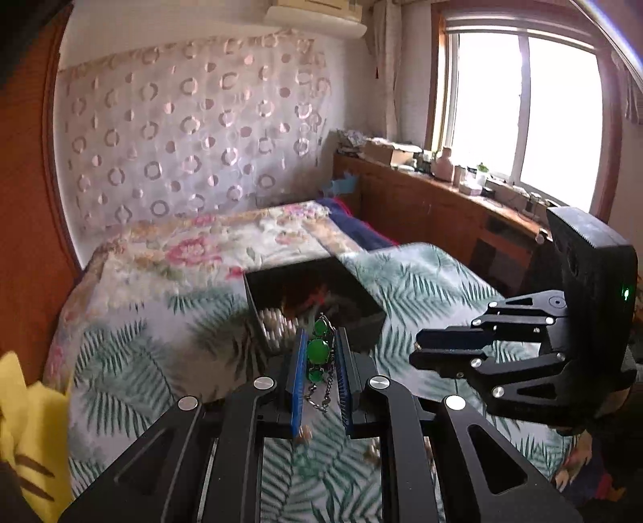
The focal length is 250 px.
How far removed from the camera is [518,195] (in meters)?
1.15

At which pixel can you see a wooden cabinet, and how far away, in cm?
(442, 209), 135.8 cm

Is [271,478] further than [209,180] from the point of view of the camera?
No

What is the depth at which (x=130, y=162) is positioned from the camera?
4.360 ft

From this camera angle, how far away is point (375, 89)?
180.4 cm

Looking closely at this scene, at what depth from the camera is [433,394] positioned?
0.23m

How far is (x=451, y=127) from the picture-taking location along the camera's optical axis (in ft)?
5.22

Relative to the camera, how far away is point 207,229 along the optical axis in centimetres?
119.1

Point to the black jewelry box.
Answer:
(361, 317)

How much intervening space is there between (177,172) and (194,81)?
0.75m

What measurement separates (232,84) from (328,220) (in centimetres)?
138.3

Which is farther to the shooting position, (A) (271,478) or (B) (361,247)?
(B) (361,247)

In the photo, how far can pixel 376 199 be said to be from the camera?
1848 mm

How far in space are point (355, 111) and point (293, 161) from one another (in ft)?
2.69

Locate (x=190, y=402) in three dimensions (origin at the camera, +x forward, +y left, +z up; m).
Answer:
(0.065, 0.043, -0.042)

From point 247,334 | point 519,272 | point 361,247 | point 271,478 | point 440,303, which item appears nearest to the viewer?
point 271,478

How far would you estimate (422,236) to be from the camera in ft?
5.09

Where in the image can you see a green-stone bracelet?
(318,349)

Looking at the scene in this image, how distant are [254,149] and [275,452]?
6.842 ft

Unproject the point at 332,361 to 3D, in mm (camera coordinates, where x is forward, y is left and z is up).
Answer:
(123, -6, -45)
